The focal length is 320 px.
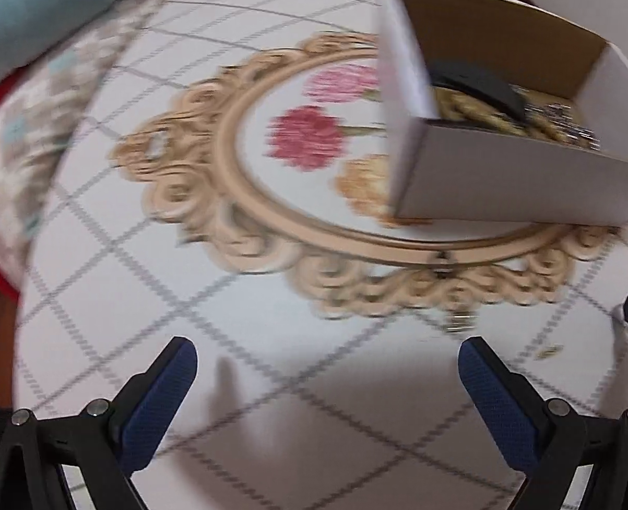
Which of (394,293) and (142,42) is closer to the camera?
(394,293)

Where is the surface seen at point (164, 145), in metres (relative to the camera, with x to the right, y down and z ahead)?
(-0.095, -0.068, 0.179)

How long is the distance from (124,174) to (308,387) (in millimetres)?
167

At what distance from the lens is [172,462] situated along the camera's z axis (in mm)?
122

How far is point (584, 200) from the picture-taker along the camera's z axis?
4.63 inches

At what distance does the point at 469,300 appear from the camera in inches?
5.44

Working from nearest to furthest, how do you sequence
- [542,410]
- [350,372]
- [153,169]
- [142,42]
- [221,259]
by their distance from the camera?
1. [542,410]
2. [350,372]
3. [221,259]
4. [153,169]
5. [142,42]

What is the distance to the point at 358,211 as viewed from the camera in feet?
0.512

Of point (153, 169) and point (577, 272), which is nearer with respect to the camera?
point (577, 272)

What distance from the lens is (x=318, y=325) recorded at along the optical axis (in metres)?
0.140

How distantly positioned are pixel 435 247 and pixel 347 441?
99 millimetres

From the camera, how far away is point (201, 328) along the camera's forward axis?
0.143m

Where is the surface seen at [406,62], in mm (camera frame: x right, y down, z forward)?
(33, -69, 97)

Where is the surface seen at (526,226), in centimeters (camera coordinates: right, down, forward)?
(11.6, -1.5, 14.7)

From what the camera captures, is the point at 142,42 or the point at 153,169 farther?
the point at 142,42

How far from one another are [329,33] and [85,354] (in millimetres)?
275

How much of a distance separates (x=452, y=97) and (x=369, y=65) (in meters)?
0.061

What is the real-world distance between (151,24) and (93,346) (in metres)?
0.311

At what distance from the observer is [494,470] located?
0.362 feet

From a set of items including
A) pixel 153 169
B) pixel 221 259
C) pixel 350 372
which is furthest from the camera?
pixel 153 169

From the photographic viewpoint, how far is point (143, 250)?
6.19 inches

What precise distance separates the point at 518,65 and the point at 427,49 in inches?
2.72

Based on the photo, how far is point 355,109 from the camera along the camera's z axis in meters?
0.177
